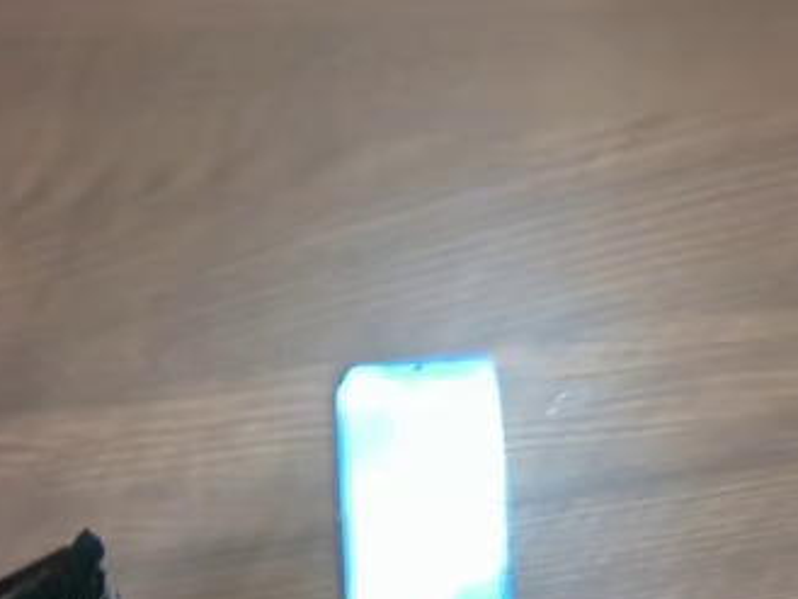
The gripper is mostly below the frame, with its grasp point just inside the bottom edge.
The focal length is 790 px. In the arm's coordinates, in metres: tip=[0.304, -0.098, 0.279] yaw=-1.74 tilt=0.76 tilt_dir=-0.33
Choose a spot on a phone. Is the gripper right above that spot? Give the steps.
Phone: at (420, 418)
Going straight down, the gripper lands at: (388, 562)
Gap right in the image ≈ 0.012 m
Gap up in the image ≈ 0.068 m
Image right, in the arm's axes = (cos(yaw), sin(yaw)) = (cos(-1.74), sin(-1.74)) = (-0.168, -0.986)
Image up, in the arm's axes = (-sin(yaw), cos(yaw)) = (0.986, -0.168)
Move = gap right · image right + gap up · image up = 0.012 · (-0.168, -0.986) + 0.068 · (0.986, -0.168) = (0.065, -0.023) m
Target = tip + move = (0.304, -0.098) + (0.065, -0.023) = (0.369, -0.121) m
Length of the move = √(0.065² + (-0.023)²) = 0.069 m
Lined up (within 0.02 m)? 0.069 ≥ 0.02, so no
